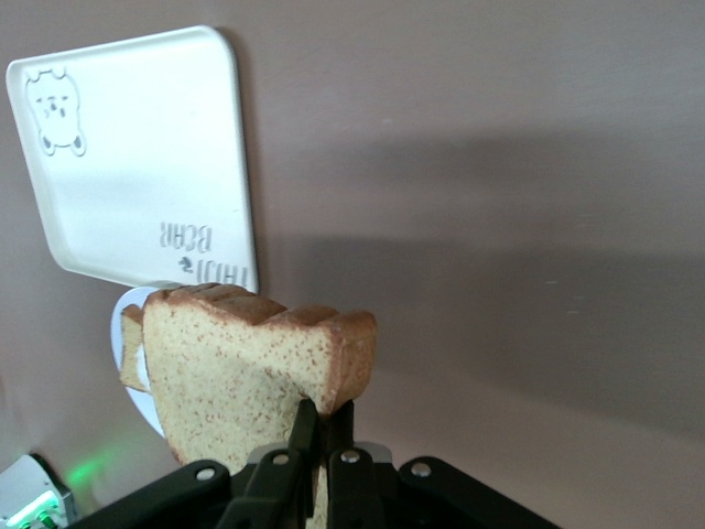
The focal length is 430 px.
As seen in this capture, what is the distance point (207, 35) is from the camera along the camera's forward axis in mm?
361

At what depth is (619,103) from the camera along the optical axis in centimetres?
24.1

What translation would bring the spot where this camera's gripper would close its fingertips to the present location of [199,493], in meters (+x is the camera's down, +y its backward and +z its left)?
(-0.005, 0.062, 0.027)

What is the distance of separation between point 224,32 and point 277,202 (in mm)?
148

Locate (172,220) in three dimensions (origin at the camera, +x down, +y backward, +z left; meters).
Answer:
(-0.049, -0.458, 0.197)

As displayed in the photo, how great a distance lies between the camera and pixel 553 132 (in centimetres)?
26.1

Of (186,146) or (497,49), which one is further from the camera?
(186,146)

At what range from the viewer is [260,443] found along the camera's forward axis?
16.1 centimetres

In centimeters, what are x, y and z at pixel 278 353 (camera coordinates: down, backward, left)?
(3.1, -15.1, 2.7)

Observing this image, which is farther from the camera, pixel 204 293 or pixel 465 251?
pixel 465 251

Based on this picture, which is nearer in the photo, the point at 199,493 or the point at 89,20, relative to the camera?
the point at 199,493

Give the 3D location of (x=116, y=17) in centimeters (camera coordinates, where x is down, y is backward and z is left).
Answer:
(-24.4, -41.4, 23.4)

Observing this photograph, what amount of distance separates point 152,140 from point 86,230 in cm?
19.8

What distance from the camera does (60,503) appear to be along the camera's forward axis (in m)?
0.867

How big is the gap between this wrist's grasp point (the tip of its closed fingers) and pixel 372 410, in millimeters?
247

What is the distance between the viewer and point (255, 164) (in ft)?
1.256

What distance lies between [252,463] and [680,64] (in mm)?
279

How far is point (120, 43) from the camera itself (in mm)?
418

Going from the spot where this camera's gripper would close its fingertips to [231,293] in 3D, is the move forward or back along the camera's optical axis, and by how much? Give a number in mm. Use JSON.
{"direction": "forward", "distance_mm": 23}

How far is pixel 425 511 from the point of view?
103 millimetres

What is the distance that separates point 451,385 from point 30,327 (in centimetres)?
74.9

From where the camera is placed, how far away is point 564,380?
30.2 cm

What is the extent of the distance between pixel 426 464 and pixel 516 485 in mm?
293

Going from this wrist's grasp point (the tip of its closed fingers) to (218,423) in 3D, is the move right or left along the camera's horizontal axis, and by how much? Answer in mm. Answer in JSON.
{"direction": "left", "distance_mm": 44}

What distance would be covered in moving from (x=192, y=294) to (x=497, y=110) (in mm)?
217

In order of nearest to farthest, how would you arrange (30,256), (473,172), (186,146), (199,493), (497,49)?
(199,493)
(497,49)
(473,172)
(186,146)
(30,256)

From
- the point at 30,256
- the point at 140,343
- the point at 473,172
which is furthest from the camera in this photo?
the point at 30,256
